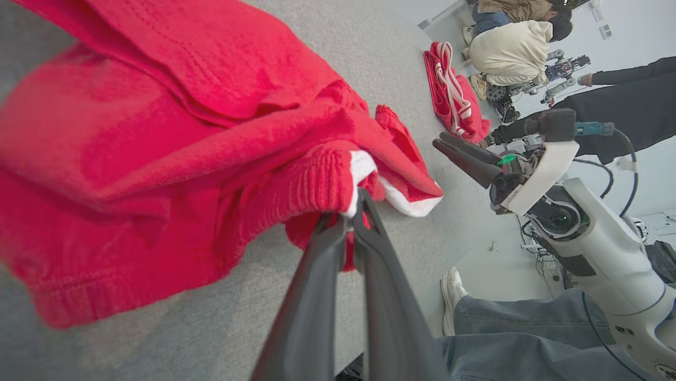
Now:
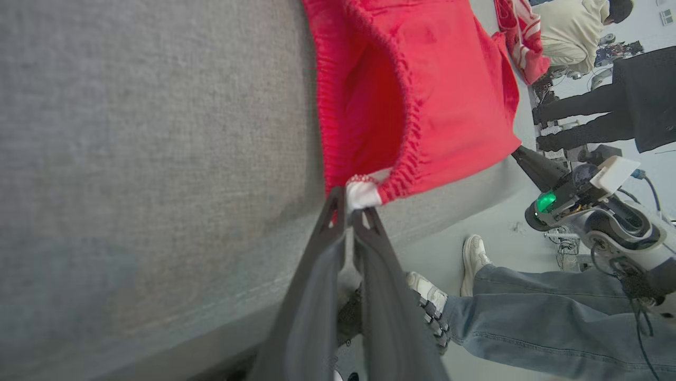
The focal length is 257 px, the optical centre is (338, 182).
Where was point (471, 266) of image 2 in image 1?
[450, 300]
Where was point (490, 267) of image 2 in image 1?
[468, 299]
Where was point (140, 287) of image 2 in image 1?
out of view
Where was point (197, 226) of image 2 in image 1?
out of view
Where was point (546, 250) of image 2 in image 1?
[525, 259]
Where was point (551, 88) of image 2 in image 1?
[511, 104]
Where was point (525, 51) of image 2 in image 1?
[461, 132]
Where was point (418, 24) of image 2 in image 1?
hidden
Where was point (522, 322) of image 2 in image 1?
[497, 363]
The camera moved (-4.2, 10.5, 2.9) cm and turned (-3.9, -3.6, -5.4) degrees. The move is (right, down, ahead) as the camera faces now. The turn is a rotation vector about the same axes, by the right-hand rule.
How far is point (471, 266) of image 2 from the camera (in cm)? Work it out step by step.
Same point in image 1: (450, 300)
Lens distortion: small
Corrected for the turn = (450, 300) rotated by (3.9, 3.6, 5.4) degrees = (455, 293)
Shift in y = 293 - 266 = 27 px
Pixels from centre = 293 - 182 = 111 px
Depth = (focal length × move down - pixels from centre × move ahead) / shift = (257 × 10.5 - 111 × 2.9) / 27 = (2698.5 - 321.9) / 27 = 2376.6 / 27 = 88.0 cm
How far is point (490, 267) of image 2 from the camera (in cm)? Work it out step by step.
Same point in image 1: (468, 299)
Lens distortion: small
Corrected for the turn = (468, 299) rotated by (3.9, 3.6, 5.4) degrees = (474, 294)
Shift in y = 294 - 267 = 27 px
Pixels from centre = 294 - 182 = 112 px
Depth = (focal length × move down - pixels from centre × move ahead) / shift = (257 × 10.5 - 112 × 2.9) / 27 = (2698.5 - 324.8) / 27 = 2373.7 / 27 = 87.9 cm
